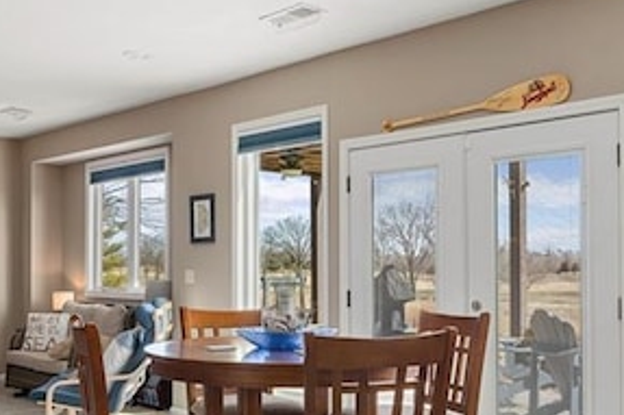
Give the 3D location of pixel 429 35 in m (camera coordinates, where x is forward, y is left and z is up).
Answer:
(4.45, -0.65, 0.95)

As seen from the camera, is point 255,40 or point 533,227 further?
point 255,40

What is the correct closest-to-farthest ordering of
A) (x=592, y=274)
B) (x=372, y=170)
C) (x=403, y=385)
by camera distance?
(x=403, y=385) < (x=592, y=274) < (x=372, y=170)

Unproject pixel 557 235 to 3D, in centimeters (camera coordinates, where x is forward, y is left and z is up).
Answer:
(385, -120, -14)

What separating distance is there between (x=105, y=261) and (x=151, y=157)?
4.37 ft

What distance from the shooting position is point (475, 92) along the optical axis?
13.8 ft

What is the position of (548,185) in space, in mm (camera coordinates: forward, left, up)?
(3891, -1164, 102)

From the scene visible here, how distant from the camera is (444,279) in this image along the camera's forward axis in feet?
14.0

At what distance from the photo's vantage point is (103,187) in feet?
25.8

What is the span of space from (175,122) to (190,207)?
2.34 feet

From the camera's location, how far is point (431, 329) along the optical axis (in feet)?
10.7

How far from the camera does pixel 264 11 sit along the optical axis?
424 centimetres

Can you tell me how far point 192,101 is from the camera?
6.14m

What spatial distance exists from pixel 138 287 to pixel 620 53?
493 cm

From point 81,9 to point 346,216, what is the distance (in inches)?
73.6

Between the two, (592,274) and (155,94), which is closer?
(592,274)

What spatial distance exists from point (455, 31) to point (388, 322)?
1667mm

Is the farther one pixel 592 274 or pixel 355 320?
pixel 355 320

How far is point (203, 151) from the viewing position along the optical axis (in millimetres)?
5988

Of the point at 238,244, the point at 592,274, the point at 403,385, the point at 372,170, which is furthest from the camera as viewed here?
the point at 238,244

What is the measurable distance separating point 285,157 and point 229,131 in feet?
1.48

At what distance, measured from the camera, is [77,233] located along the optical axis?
8.13m

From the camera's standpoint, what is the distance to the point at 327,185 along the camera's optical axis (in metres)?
4.90
